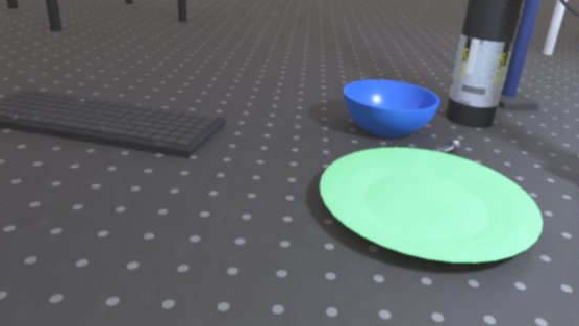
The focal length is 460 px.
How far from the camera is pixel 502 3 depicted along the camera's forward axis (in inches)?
28.09

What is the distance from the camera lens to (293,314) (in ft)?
1.31

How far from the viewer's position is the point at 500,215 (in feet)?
1.76

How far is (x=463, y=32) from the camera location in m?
0.78

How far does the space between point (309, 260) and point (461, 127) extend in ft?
1.57

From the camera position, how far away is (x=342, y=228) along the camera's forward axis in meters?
0.51

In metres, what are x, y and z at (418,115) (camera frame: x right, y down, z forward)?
(0.197, -0.073, 0.694)

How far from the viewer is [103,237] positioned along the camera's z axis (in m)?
0.49

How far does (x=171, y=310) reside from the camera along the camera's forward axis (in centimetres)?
40.0

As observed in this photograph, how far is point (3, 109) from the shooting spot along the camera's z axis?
0.73m

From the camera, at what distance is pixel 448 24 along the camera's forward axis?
1.85 metres

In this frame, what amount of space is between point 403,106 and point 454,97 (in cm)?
9.5

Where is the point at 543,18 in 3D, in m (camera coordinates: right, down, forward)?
(1.289, -0.735, 2.240)

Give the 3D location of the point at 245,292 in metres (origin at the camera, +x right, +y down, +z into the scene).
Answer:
(-0.038, 0.114, 0.421)
